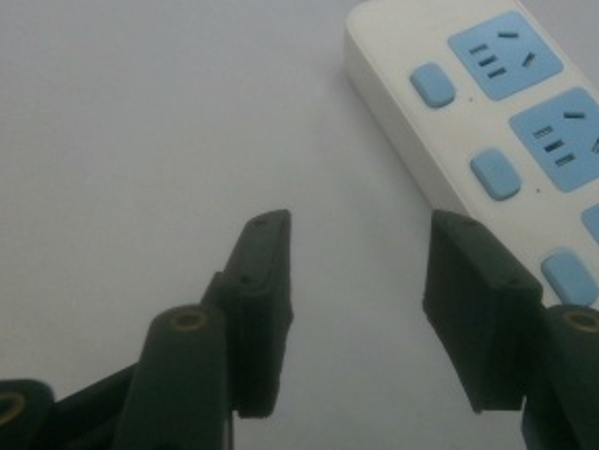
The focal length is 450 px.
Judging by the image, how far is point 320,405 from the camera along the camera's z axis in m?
0.16

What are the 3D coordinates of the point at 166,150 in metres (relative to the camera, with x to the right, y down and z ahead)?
(-0.058, -0.033, 0.201)

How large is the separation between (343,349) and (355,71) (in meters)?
0.12

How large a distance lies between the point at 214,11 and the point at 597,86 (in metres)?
0.19

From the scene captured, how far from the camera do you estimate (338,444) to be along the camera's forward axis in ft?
0.52

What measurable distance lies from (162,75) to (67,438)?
184 millimetres

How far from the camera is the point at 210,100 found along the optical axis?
207 millimetres

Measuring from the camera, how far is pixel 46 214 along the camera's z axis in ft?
0.64

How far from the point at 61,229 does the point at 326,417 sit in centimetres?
13.1

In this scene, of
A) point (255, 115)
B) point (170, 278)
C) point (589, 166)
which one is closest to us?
point (589, 166)

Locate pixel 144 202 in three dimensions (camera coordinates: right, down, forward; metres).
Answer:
(-0.065, -0.010, 0.193)

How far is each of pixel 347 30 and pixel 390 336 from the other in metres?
0.12

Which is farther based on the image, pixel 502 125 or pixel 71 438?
pixel 502 125

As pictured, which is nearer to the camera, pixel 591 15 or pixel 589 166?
pixel 589 166

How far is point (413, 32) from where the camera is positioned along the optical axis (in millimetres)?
177

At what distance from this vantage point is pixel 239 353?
0.07 meters

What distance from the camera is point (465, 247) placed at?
83 mm

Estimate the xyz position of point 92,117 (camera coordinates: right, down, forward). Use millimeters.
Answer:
(-95, -50, 209)

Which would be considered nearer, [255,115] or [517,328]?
[517,328]

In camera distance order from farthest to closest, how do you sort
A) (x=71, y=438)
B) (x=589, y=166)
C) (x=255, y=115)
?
1. (x=255, y=115)
2. (x=589, y=166)
3. (x=71, y=438)

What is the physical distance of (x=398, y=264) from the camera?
17.6 centimetres

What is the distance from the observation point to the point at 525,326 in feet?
0.23

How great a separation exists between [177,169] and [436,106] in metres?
0.11
